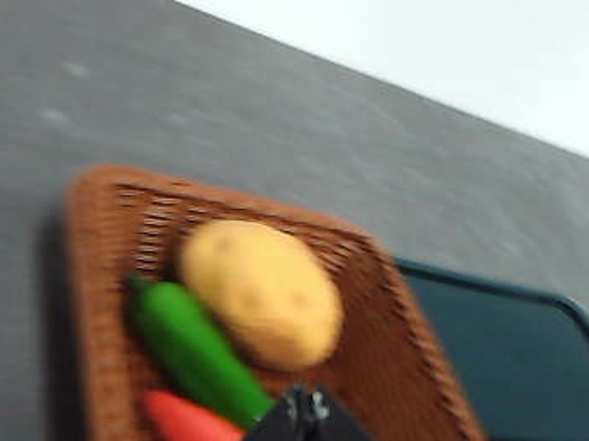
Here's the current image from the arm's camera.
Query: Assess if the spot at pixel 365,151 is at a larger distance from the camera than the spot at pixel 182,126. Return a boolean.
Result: true
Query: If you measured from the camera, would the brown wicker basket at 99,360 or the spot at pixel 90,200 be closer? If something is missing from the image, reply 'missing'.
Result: Pretty sure it's the brown wicker basket at 99,360.
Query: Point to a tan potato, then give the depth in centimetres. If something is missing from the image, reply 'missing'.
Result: 262,294, 38 cm
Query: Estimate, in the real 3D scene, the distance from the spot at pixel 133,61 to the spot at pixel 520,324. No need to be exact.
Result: About 38 cm.
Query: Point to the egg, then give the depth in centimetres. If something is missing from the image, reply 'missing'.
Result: missing
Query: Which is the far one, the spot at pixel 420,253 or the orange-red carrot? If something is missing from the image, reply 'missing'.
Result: The spot at pixel 420,253 is deeper.
